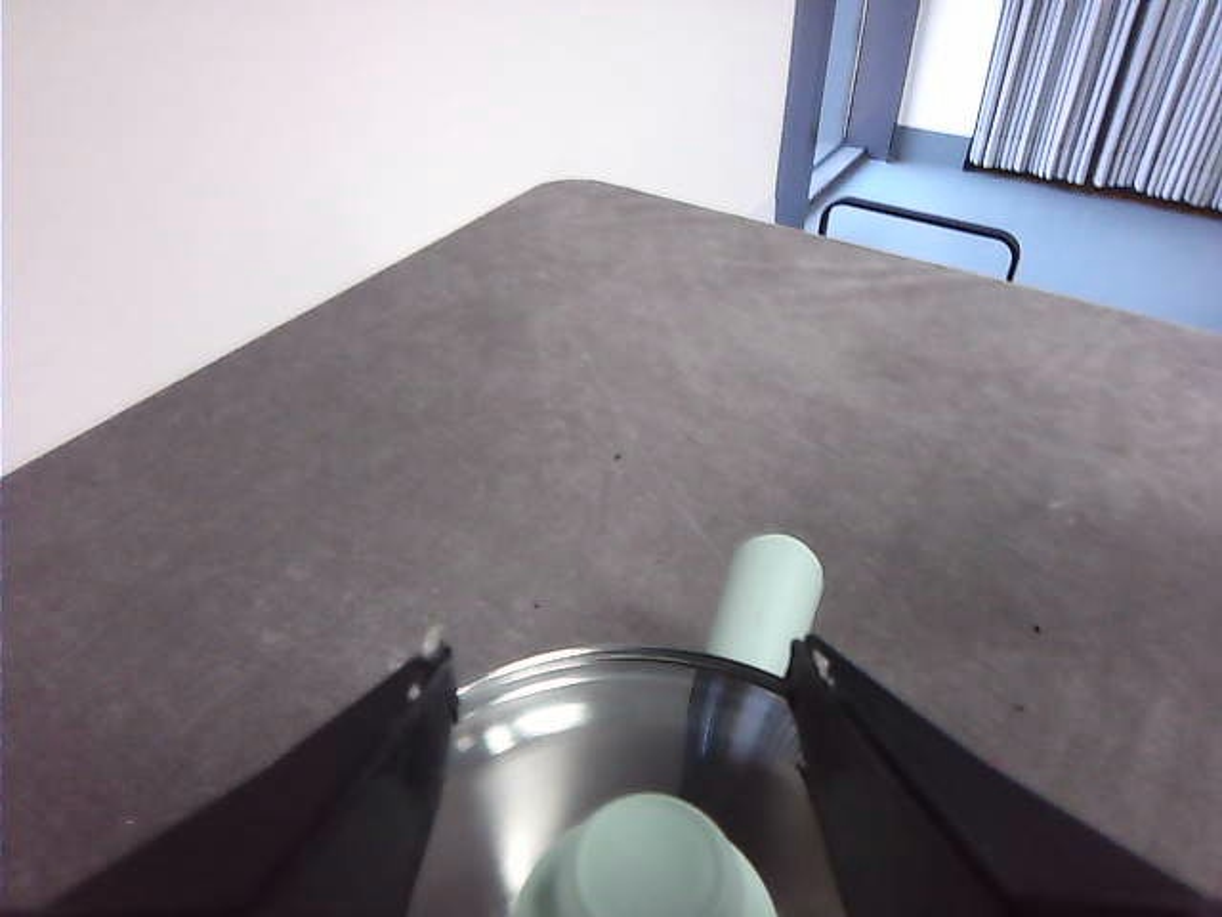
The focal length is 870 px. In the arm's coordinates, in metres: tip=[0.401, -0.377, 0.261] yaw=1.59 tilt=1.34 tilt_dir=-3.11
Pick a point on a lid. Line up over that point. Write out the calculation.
Lid: pixel (554, 734)
Where the gripper would land: (633, 792)
Gap right in the picture: about -0.023 m
Gap up in the picture: about 0.059 m
Picture right, in the arm's axes = (cos(yaw), sin(yaw)) = (cos(1.59), sin(1.59)) = (-0.019, 1.000)
Picture up, in the arm's axes = (-sin(yaw), cos(yaw)) = (-1.000, -0.019)
Move = gap right * picture right + gap up * picture up = -0.023 * (-0.019, 1.000) + 0.059 * (-1.000, -0.019) = (-0.059, -0.024) m
New position = tip + move = (0.401, -0.377) + (-0.059, -0.024) = (0.342, -0.401) m
Distance to move = sqrt((-0.059)^2 + (-0.024)^2) = 0.064 m
Lined up before moving (within 0.02 m)? 0.064 >= 0.02, so no
